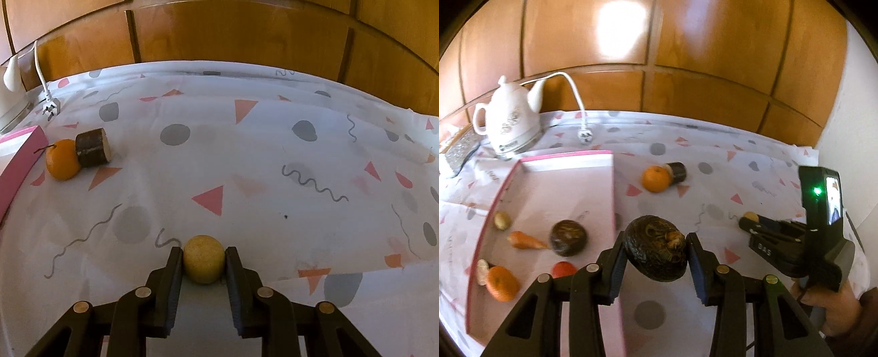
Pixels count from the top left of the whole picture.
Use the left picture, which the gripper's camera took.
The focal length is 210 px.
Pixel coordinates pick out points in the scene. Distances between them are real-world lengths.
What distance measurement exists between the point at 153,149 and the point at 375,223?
8.61 inches

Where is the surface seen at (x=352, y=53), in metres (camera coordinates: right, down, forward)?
(0.246, -0.234, 0.269)

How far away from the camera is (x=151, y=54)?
12.66 inches

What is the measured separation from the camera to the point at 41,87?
0.317m

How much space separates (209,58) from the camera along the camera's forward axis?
0.325 meters

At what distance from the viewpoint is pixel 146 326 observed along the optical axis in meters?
0.057

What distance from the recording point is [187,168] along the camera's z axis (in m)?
0.175

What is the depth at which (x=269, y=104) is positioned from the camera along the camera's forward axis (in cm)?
21.6

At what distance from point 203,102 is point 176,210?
0.431 ft

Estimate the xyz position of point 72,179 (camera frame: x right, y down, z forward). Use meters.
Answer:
(-0.137, -0.002, 0.159)

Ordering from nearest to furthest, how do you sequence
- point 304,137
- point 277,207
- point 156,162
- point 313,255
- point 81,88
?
point 313,255 → point 277,207 → point 156,162 → point 304,137 → point 81,88

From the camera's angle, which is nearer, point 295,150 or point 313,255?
point 313,255

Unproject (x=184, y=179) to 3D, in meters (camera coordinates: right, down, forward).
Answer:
(-0.029, 0.000, 0.167)

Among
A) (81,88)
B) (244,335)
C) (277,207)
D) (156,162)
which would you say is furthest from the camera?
(81,88)

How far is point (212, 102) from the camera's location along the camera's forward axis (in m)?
0.219

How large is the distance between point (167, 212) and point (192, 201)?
0.021 meters

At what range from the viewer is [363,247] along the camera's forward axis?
12.7 cm

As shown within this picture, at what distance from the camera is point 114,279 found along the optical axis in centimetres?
10.5

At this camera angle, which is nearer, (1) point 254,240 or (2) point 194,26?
(1) point 254,240

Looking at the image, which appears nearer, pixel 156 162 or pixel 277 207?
pixel 277 207

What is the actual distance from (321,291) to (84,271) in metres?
0.156

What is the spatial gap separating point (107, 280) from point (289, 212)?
13.7 centimetres

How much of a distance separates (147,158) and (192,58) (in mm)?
247
